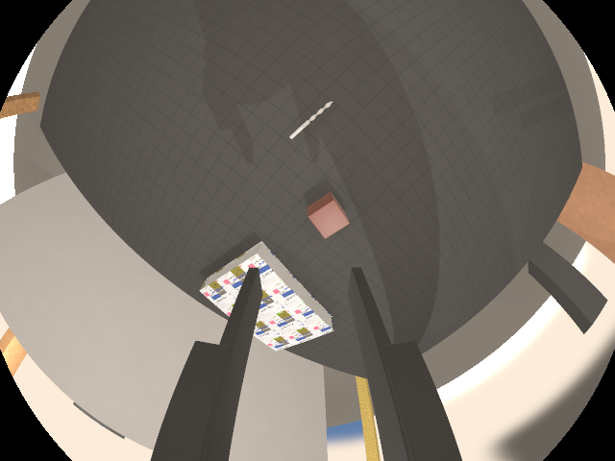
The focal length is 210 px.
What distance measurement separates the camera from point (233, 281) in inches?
10.64

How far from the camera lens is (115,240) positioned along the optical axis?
1.439 feet

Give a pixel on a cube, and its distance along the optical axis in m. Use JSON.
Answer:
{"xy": [327, 215], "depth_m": 0.225}

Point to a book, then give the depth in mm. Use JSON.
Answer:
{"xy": [280, 303], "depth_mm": 287}

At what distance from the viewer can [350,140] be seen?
0.725 feet

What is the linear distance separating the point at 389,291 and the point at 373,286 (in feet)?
0.117

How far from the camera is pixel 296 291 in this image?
0.945 feet

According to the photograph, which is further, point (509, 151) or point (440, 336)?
point (440, 336)

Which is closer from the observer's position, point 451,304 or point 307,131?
point 307,131

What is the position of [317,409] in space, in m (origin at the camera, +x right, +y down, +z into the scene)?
(0.035, 0.619, 0.517)

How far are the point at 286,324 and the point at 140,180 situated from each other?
32.8 centimetres

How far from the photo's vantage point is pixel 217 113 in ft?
0.668

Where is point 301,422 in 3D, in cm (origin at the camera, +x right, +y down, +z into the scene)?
(-2.0, 60.1, 44.3)

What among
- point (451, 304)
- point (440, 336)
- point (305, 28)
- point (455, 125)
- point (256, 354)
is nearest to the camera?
point (305, 28)

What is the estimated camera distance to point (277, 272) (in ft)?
0.889

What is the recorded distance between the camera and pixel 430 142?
0.710 feet

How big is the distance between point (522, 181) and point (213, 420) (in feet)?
1.639

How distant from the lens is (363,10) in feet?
0.458

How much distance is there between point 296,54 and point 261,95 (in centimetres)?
6.6
